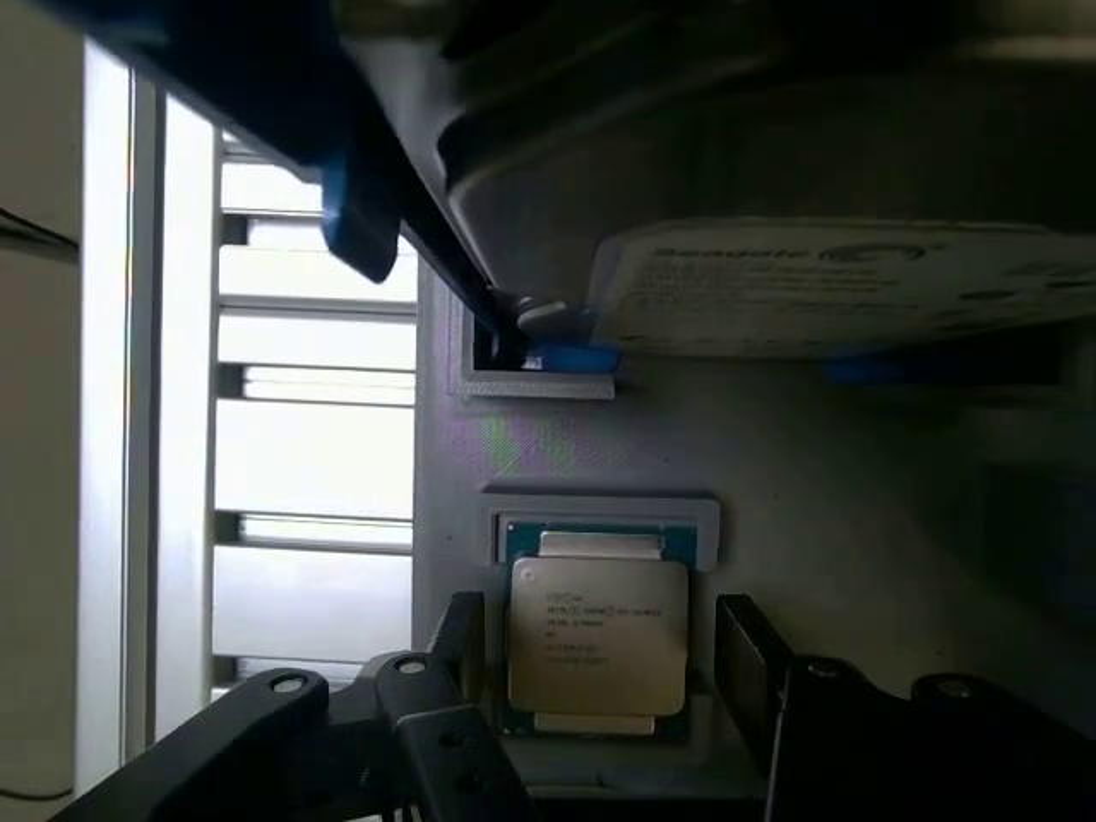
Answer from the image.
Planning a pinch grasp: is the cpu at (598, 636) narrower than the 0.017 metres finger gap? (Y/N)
N
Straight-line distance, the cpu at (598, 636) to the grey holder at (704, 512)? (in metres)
0.037 metres
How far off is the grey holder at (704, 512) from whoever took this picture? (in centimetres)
15.5 centimetres
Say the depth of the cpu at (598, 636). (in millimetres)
153 millimetres
